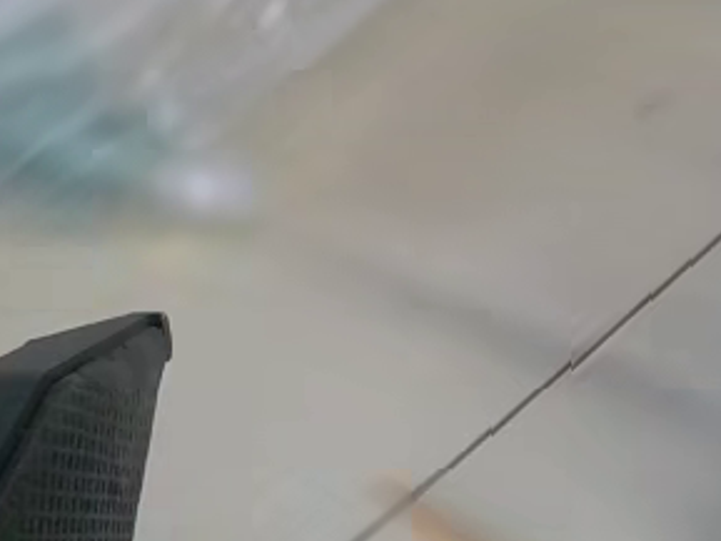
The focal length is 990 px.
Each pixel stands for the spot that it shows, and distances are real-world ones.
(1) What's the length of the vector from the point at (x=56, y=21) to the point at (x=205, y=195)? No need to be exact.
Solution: Around 15 centimetres
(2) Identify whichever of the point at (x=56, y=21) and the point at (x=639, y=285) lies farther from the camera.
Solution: The point at (x=56, y=21)
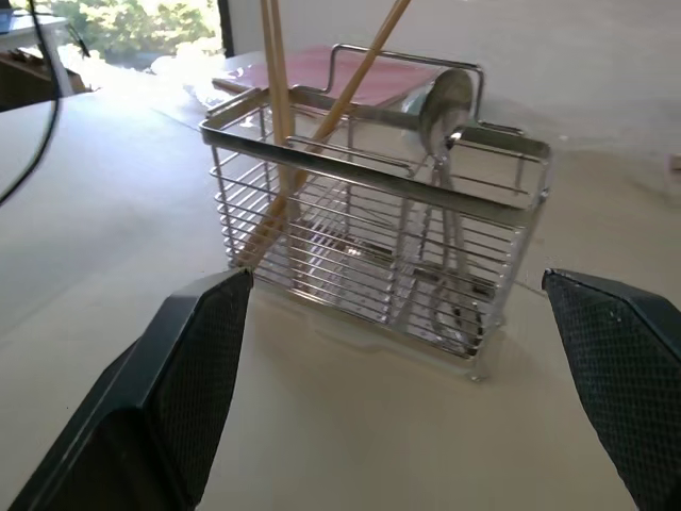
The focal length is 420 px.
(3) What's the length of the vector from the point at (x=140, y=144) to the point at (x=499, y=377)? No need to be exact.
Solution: Around 52 centimetres
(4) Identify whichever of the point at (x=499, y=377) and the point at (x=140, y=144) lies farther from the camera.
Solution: The point at (x=140, y=144)
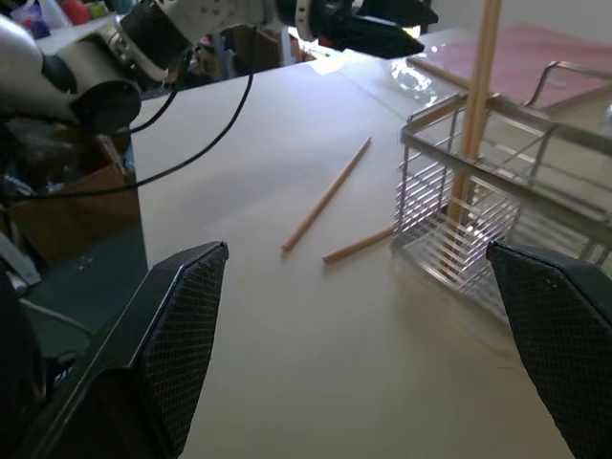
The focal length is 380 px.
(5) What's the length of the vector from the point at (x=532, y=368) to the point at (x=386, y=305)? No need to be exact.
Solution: Around 25 centimetres
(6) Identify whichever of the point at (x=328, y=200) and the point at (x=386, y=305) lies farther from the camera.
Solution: The point at (x=328, y=200)
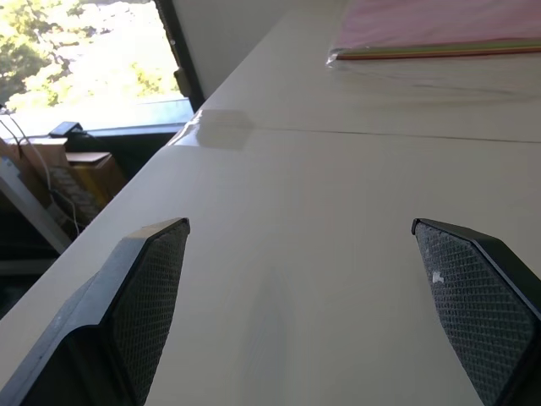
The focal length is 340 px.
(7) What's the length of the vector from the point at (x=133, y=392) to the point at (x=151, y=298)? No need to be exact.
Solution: Around 2 centimetres
